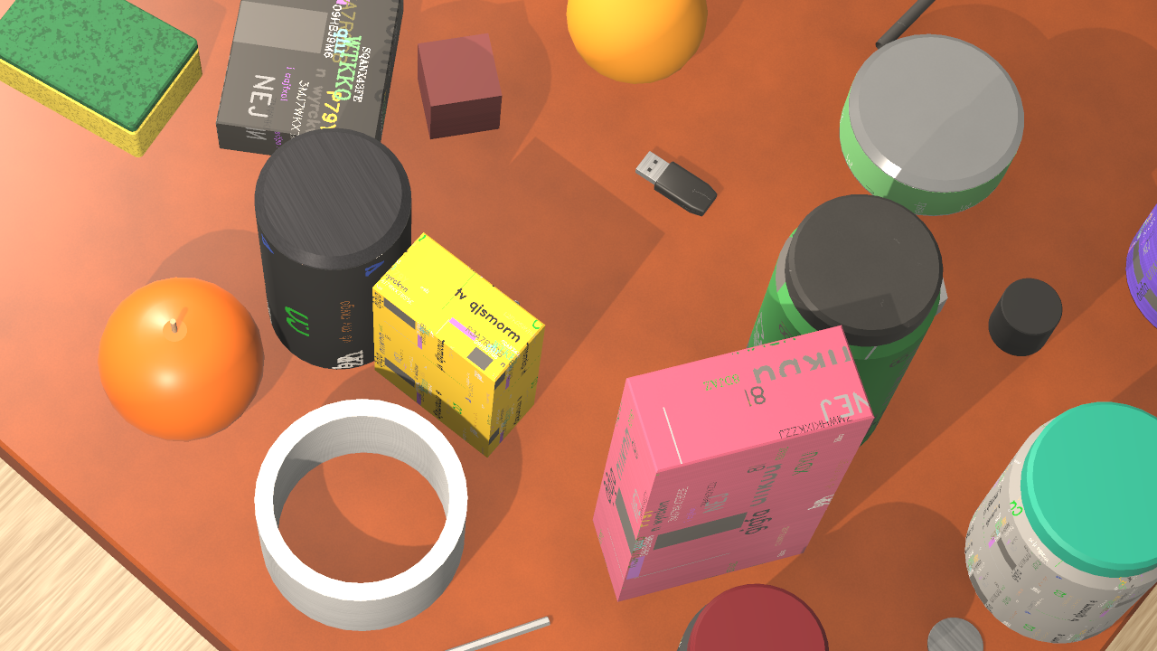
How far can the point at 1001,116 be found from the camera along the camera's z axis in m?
1.13

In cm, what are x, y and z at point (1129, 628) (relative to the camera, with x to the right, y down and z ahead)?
(46.6, 25.6, 200.8)

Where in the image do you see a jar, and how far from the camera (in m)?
(1070,525), 0.976 m

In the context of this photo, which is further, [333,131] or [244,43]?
[244,43]

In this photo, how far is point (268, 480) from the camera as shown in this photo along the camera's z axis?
1025 millimetres

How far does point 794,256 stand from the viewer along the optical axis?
0.97 metres

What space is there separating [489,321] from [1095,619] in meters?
0.29

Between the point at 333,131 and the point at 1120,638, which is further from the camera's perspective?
the point at 1120,638

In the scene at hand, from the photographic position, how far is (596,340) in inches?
43.83

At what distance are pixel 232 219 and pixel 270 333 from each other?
6.1 centimetres

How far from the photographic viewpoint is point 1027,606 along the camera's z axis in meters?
1.03

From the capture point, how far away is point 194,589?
105.4 centimetres

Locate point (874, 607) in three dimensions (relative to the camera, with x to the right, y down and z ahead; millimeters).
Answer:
(134, 127, 1072)

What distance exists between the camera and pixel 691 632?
3.150 feet

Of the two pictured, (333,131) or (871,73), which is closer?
(333,131)

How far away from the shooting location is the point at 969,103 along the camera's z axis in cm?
113.6

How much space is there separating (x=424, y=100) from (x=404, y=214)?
0.515ft

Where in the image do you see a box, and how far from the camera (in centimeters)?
[456,344], 100.3 centimeters

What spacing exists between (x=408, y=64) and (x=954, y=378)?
30.5cm
